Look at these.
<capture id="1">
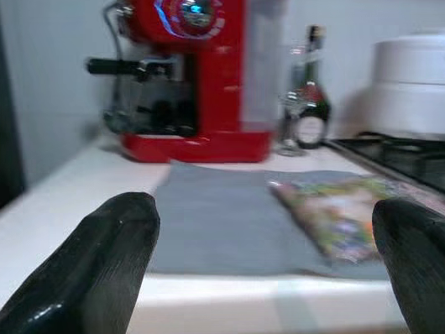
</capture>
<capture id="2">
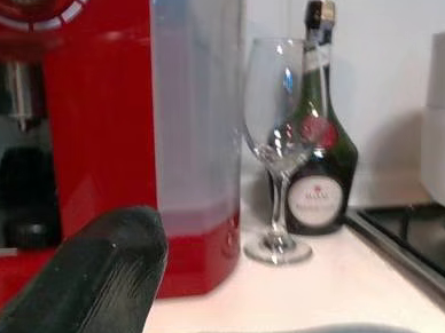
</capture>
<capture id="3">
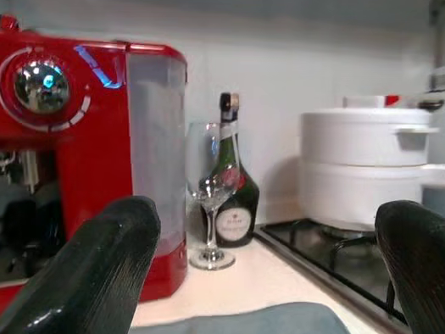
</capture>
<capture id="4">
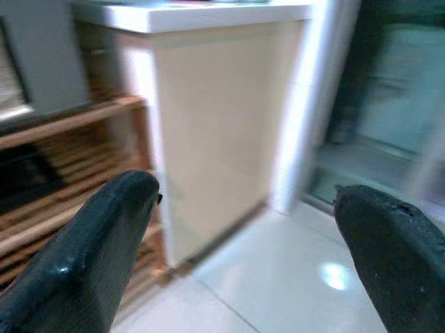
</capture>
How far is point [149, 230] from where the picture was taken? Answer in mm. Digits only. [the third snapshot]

90

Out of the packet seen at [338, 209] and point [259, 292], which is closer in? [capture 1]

point [259, 292]

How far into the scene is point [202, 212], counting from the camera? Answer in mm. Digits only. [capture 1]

362

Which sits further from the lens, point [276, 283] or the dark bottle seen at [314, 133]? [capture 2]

dark bottle seen at [314, 133]

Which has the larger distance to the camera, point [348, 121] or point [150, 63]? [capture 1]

point [348, 121]

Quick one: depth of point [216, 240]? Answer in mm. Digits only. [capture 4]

1001

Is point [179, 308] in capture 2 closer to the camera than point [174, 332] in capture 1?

No.

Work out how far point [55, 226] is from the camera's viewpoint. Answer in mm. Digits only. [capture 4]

527

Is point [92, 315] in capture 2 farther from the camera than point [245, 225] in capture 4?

No.

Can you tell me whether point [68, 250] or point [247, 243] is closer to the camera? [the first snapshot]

point [68, 250]

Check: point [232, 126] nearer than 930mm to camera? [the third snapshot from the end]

Yes.

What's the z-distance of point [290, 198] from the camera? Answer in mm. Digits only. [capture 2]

474

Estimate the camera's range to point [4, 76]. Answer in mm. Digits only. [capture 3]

308

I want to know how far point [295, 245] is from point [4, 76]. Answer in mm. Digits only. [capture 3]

410

